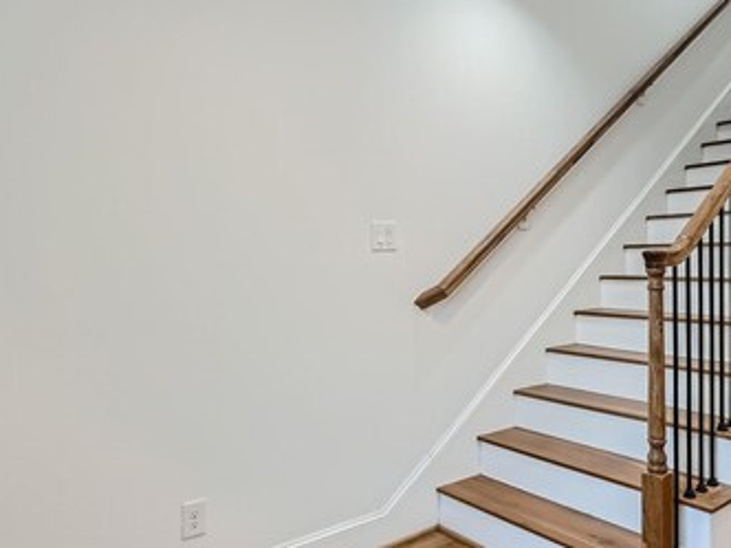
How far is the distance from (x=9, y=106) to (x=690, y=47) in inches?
133

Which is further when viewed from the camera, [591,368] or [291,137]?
[591,368]

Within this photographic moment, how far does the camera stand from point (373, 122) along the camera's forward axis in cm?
238

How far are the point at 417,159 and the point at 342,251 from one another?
48cm

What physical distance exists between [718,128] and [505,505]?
258 cm

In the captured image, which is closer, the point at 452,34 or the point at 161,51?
the point at 161,51

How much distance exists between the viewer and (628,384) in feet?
8.33

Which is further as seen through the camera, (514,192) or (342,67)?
(514,192)

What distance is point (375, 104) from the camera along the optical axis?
2.38 m

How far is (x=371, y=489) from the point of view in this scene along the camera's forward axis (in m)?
2.45

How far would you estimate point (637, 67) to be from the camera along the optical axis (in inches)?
127

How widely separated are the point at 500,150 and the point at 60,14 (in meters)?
1.66

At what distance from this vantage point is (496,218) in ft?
8.91

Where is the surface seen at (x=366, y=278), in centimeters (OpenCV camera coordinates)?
(2, 1, 240)

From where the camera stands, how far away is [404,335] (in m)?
2.50

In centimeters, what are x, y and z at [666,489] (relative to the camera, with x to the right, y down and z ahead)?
(88, 63, 181)

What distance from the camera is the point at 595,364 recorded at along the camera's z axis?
8.79ft

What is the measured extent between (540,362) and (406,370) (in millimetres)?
736

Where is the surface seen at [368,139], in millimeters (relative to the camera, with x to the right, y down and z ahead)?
(25, -496, 2372)

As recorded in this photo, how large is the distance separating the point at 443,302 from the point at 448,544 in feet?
3.01

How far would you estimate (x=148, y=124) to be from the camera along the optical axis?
1985 millimetres
